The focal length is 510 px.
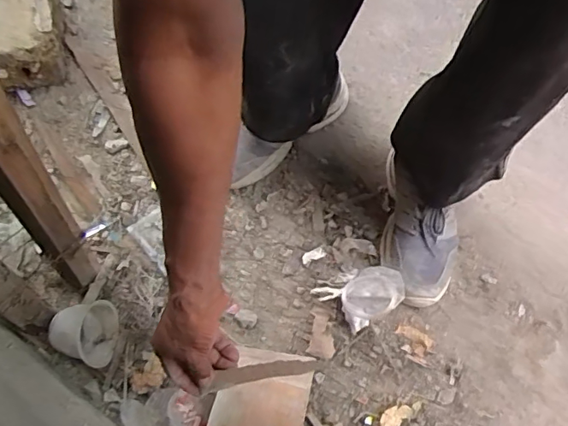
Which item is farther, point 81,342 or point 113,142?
point 113,142

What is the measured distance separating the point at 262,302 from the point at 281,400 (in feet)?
0.517

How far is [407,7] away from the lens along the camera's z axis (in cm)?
101.6

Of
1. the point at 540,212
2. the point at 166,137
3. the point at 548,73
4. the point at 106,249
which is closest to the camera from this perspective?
the point at 166,137

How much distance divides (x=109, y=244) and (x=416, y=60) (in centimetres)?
63.3

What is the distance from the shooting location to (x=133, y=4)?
0.332m

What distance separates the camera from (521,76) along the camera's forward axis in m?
0.516

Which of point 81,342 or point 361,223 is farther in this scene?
point 361,223

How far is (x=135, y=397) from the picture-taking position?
68.2cm

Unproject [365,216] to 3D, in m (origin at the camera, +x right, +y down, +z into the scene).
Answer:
(0.131, 0.007, 0.840)

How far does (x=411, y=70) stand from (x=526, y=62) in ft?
1.549

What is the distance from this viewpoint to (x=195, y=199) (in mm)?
447

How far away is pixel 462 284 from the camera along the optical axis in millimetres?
807

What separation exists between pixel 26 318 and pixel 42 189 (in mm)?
218

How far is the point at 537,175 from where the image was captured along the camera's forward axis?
0.891m

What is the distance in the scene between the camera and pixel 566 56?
0.495 metres

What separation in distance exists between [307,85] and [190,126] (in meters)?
0.323

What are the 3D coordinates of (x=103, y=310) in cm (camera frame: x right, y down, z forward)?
(-25.1, 13.6, 69.5)

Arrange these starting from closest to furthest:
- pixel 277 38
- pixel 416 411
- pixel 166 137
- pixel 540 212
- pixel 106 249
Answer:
pixel 166 137 → pixel 277 38 → pixel 416 411 → pixel 106 249 → pixel 540 212

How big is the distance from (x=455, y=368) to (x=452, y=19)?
660 mm

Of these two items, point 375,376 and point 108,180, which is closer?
point 375,376

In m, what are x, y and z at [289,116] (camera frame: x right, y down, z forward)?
(0.007, -0.132, 0.720)

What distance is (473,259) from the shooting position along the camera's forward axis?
828 millimetres
